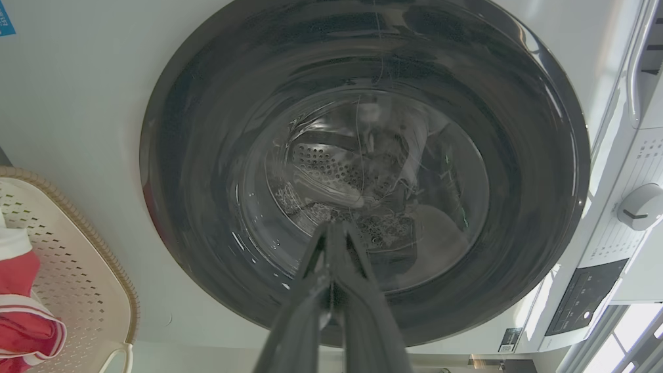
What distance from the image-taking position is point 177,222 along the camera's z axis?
390mm

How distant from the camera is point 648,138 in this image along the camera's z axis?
347 mm

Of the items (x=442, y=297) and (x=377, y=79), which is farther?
(x=442, y=297)

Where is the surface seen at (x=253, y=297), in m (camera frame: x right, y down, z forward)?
(-0.115, 0.164, 0.453)

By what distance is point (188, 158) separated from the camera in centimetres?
35.8

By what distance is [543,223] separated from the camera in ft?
1.113

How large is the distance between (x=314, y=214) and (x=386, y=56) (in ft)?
0.732

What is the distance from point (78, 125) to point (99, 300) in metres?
0.241

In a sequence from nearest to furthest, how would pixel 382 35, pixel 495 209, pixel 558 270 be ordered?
pixel 382 35 → pixel 495 209 → pixel 558 270

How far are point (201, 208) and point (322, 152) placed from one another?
163 millimetres

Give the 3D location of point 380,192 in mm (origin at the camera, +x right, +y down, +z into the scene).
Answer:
(65, 9, 427)

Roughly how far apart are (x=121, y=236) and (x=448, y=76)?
0.459 m

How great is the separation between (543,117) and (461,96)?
0.256 feet

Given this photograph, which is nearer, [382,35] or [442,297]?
[382,35]

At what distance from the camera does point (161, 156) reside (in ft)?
1.158

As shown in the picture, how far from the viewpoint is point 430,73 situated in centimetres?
30.4

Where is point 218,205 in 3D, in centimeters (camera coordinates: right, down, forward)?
(-13.9, 2.3, 39.2)

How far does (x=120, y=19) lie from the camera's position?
12.45 inches

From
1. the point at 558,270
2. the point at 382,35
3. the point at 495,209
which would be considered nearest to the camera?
the point at 382,35

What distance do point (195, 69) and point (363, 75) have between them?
0.161 metres

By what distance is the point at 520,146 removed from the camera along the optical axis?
1.048 ft

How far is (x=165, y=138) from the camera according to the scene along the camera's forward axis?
0.344 meters

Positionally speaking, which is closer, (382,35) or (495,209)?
(382,35)
